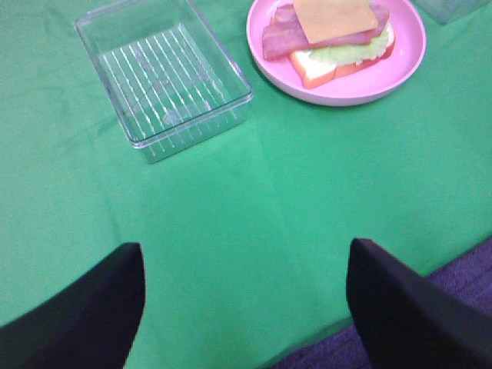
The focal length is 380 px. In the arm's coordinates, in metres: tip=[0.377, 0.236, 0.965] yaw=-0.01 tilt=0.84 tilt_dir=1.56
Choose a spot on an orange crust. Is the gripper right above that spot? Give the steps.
Orange crust: at (342, 71)
Spot straight below the gripper: (237, 329)
Offset right in the picture ≈ 0.118 m
Offset up in the picture ≈ 0.276 m
Picture right, in the arm's axes = (cos(yaw), sin(yaw)) = (cos(-0.01), sin(-0.01)) = (1.000, -0.010)
Picture up, in the arm's axes = (-sin(yaw), cos(yaw)) = (0.010, 1.000)
Move = offset right × picture right + offset up × picture up = 0.118 × (1.000, -0.010) + 0.276 × (0.010, 1.000) = (0.121, 0.275) m
New position = tip + move = (0.377, 0.236) + (0.121, 0.275) = (0.498, 0.511) m
Distance to move = √(0.121² + 0.275²) = 0.300 m
Lined up (within 0.02 m)? 0.300 ≥ 0.02, so no
